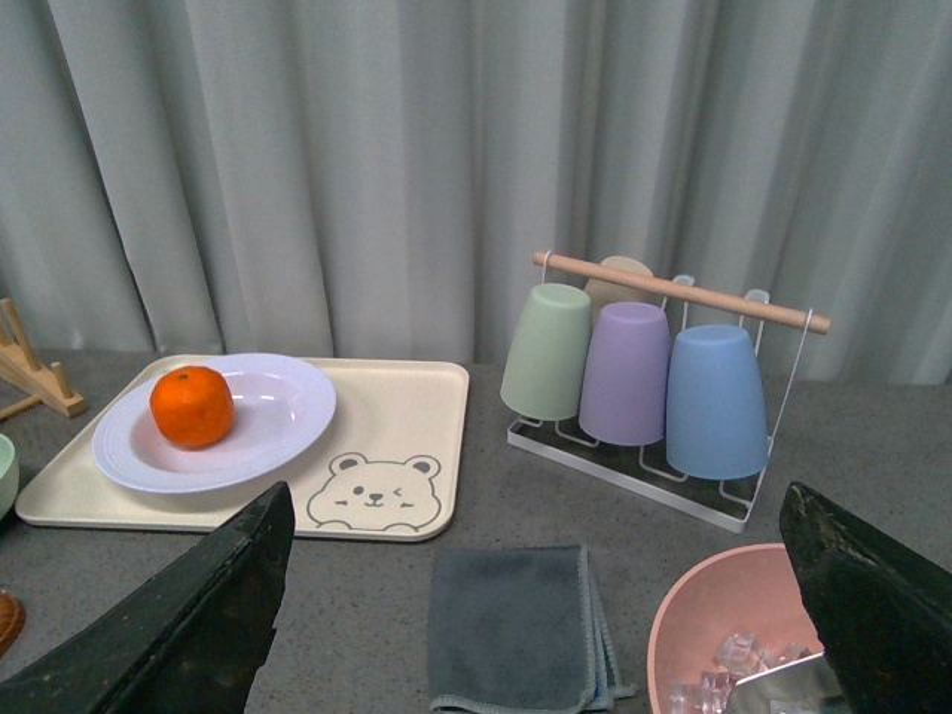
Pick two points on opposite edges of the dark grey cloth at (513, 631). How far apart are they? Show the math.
Real size ≈ 12.3 cm
Edges: (429, 633), (607, 629)
Size in pixels = √((607 - 429)² + (633 - 629)²) = 178 px
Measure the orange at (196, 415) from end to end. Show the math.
Real size ≈ 8.0 cm
Edges: (177, 370), (209, 445)
Size in pixels = √((209 - 177)² + (445 - 370)²) = 82 px
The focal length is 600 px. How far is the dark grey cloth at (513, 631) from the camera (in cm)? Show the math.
Depth = focal length · real size / size in pixels = 600 · 12.3 / 178 = 41.5 cm
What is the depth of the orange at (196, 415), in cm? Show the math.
Depth = focal length · real size / size in pixels = 600 · 8.0 / 82 = 58.5 cm
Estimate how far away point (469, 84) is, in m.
0.595
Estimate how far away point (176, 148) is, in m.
0.641
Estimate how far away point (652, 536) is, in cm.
49.4
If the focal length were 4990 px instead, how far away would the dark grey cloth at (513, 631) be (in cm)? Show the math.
Depth = focal length · real size / size in pixels = 4990 · 12.3 / 178 = 344.8 cm
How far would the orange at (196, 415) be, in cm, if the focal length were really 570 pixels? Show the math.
Depth = focal length · real size / size in pixels = 570 · 8.0 / 82 = 55.6 cm
